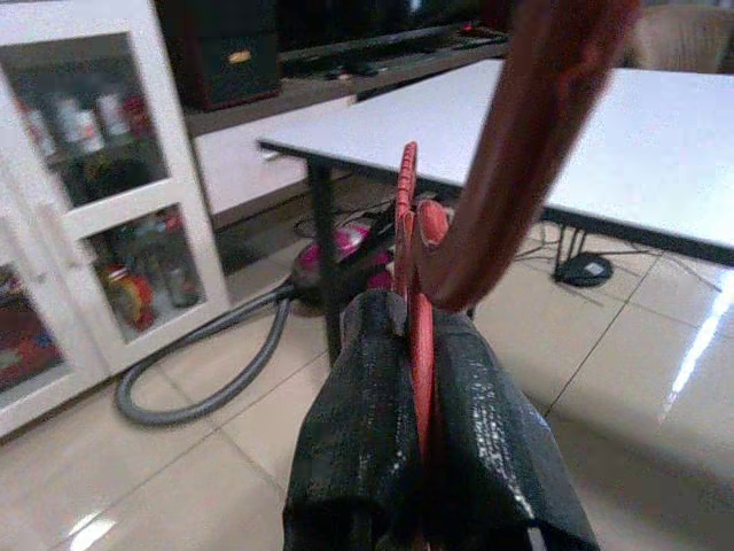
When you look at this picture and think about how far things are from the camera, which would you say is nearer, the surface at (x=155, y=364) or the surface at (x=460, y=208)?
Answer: the surface at (x=460, y=208)
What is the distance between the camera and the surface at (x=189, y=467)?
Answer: around 92.7 cm
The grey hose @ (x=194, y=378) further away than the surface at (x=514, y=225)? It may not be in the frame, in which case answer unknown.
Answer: yes
